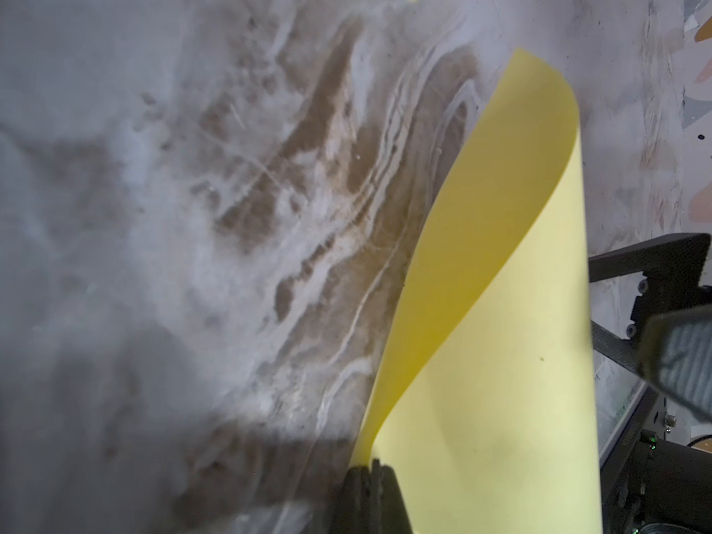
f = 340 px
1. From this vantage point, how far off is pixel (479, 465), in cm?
The depth is 10.1 cm.
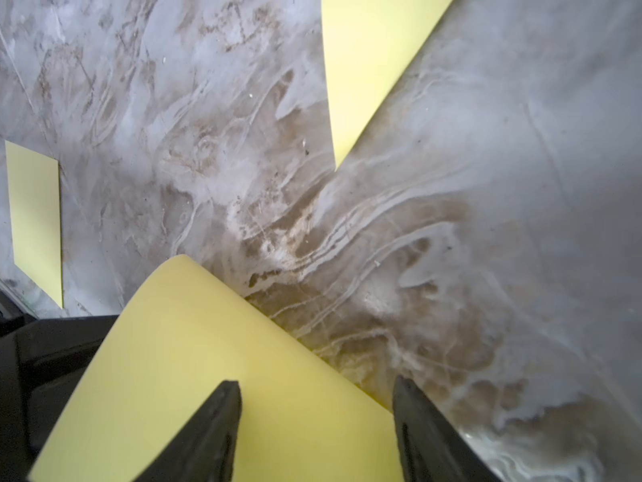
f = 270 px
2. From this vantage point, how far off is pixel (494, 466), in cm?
The depth is 10.4 cm.
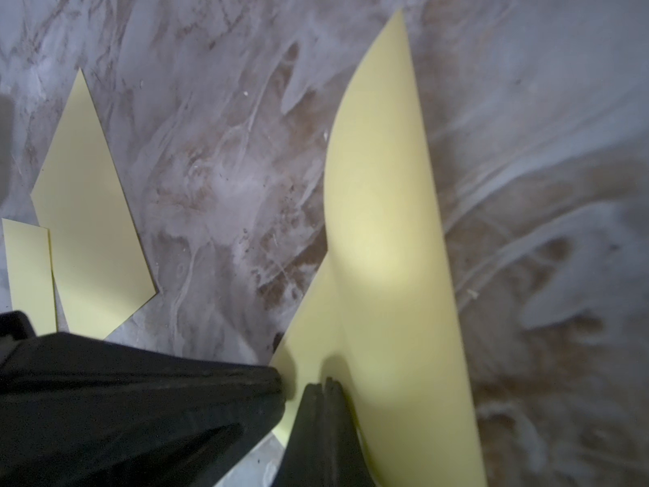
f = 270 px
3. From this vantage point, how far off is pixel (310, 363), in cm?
The depth is 9.9 cm.
